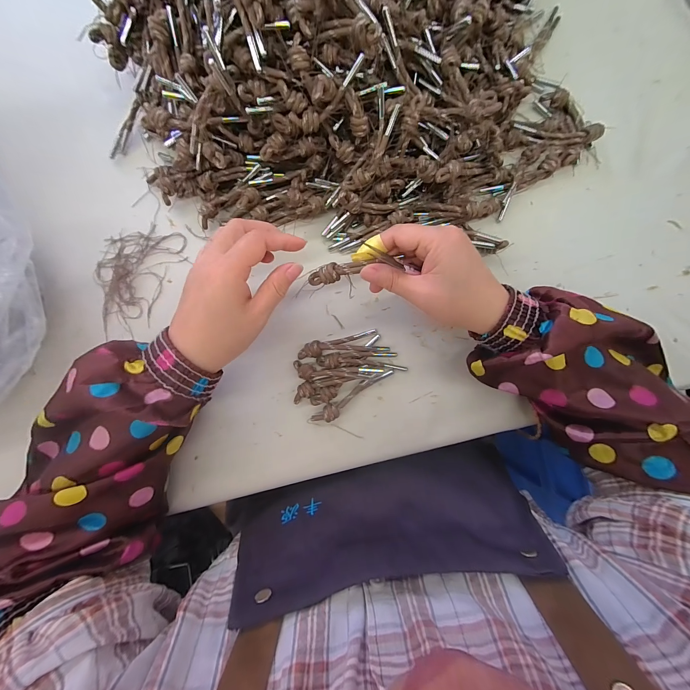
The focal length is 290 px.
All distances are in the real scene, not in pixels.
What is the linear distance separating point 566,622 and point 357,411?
19.9 cm

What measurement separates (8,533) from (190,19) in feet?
1.406

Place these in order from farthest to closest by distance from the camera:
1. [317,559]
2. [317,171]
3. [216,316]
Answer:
1. [317,171]
2. [317,559]
3. [216,316]

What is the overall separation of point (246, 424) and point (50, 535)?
0.512 ft

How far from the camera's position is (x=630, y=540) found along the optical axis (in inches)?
8.33

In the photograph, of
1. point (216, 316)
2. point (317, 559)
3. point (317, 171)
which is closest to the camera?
point (216, 316)

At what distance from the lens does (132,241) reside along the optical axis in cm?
31.6

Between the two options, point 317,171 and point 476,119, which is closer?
point 476,119

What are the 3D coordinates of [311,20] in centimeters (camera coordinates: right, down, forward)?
(-2.6, -25.7, 23.3)

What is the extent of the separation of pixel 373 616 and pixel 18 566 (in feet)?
0.809

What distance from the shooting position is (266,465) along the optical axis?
0.293 meters

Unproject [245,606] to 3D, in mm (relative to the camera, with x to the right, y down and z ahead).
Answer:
(-72, 189, 213)

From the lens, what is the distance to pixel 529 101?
1.052 ft

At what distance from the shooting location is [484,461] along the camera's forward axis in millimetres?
301

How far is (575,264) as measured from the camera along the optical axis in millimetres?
309

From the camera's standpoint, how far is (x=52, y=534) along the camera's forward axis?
21.9 cm

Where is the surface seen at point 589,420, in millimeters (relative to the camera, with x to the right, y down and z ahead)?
(199, 62, 240)

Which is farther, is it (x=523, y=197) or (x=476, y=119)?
(x=523, y=197)

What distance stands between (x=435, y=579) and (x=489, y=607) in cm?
3.8

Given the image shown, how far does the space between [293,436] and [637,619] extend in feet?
0.881

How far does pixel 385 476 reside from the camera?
0.294m

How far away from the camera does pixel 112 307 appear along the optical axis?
30.9cm

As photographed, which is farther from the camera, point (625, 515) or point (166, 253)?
point (166, 253)
